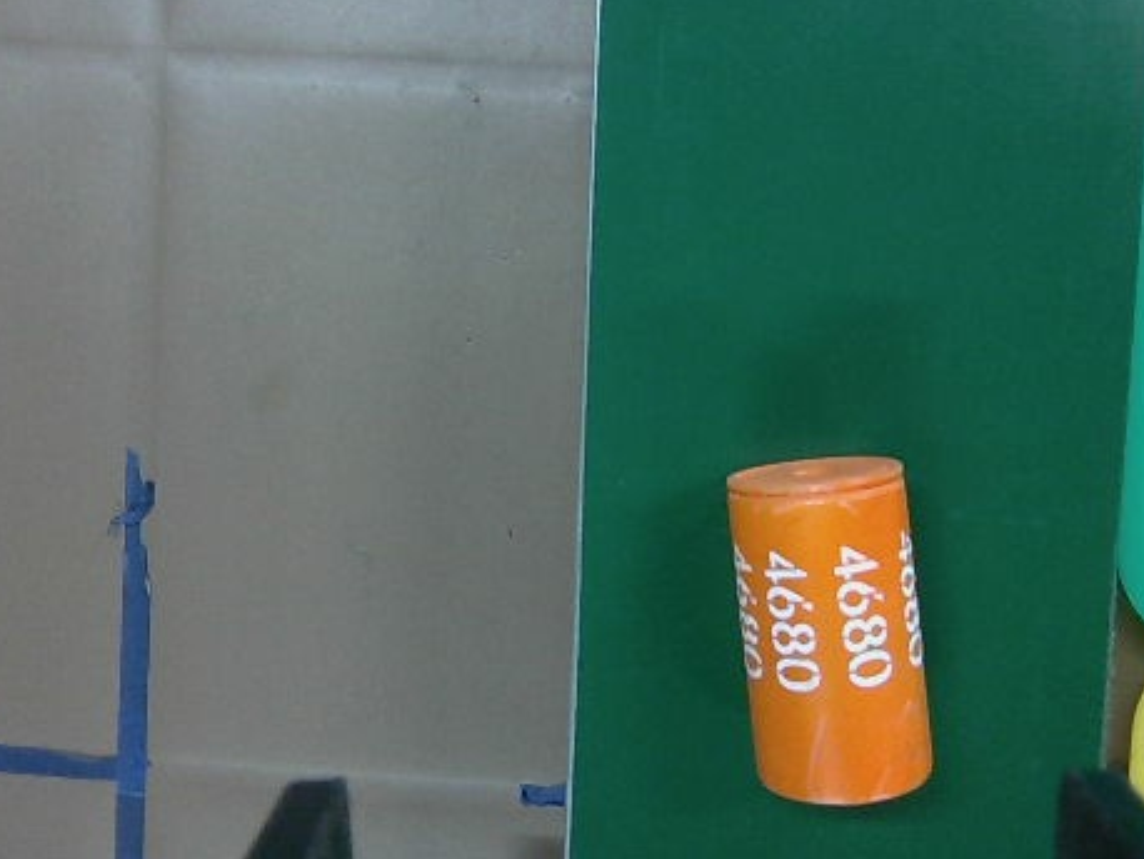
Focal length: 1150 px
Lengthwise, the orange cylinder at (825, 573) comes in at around 9.0 cm.
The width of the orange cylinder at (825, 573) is 4.7 cm.
